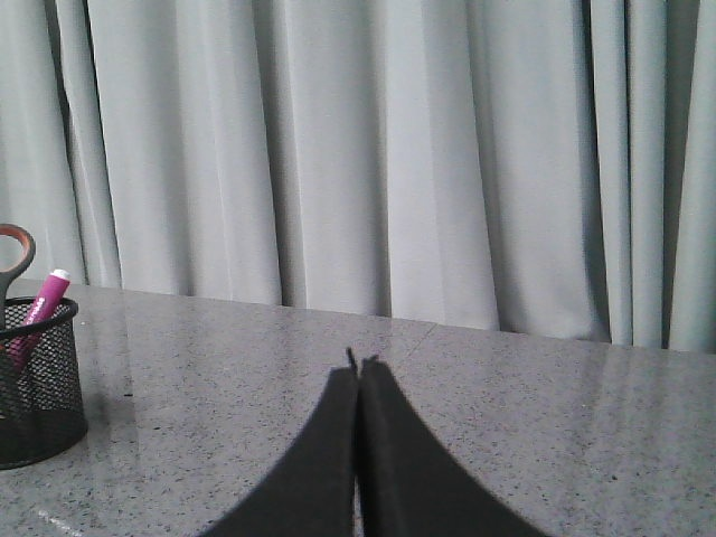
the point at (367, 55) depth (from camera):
641 millimetres
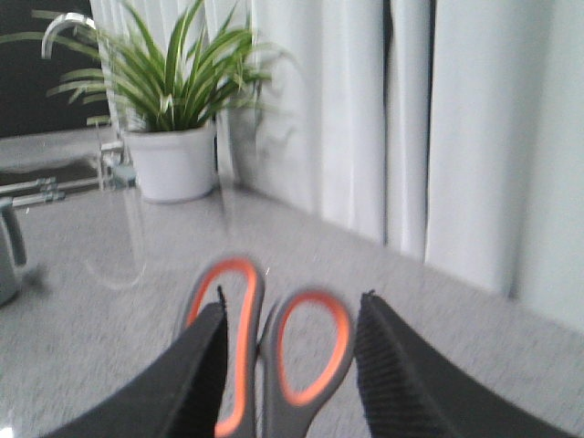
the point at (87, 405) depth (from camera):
347 millimetres
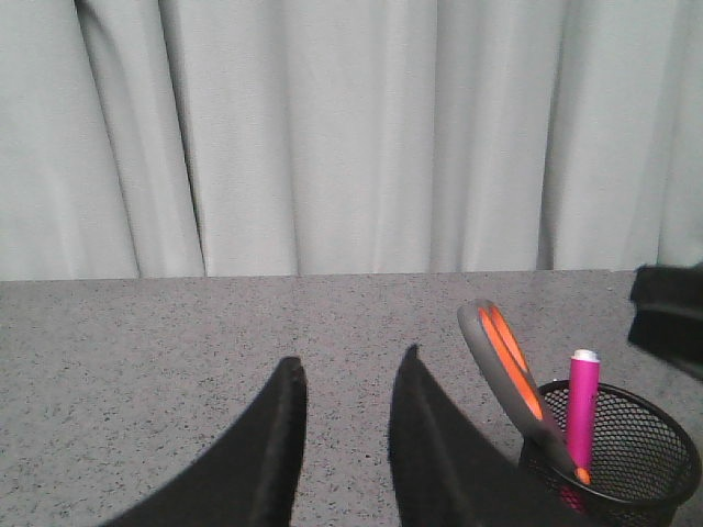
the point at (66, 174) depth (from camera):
556 millimetres
